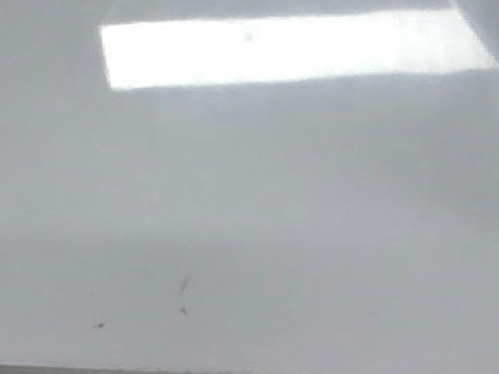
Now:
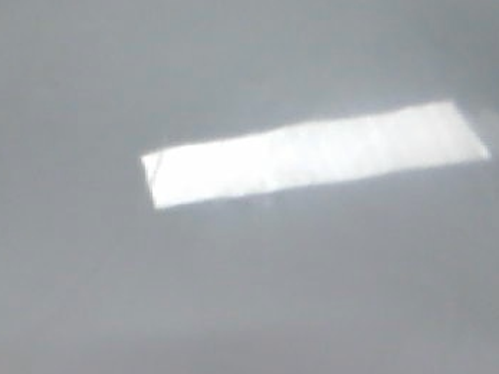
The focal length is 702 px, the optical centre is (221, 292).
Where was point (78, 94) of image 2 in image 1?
out of view
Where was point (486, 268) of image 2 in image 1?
[467, 138]
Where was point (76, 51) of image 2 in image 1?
out of view
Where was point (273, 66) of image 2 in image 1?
out of view
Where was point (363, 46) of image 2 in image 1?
out of view
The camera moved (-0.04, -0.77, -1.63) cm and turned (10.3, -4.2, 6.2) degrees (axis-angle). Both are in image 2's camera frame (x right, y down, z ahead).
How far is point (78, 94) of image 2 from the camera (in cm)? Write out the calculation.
In image 1: out of view, so can't triangulate
Estimated depth ≈ 24.2 cm
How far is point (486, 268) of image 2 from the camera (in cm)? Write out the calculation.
In image 1: (467, 138)
Lens distortion: small
With the camera's turn undone = (467, 138) rotated by (-10.3, 4.2, -6.2) degrees = (507, 236)
Parallax in y = 236 - 268 = -32 px
Pixels from centre = 236 - 292 = -56 px
Depth = (focal length × move down - pixels from centre × move ahead) / parallax = (702 × (-0.77) - (-56) × (-1.63)) / (-32) = (-540.54 - 91.28) / (-32) = -631.82 / (-32) = 19.7 cm
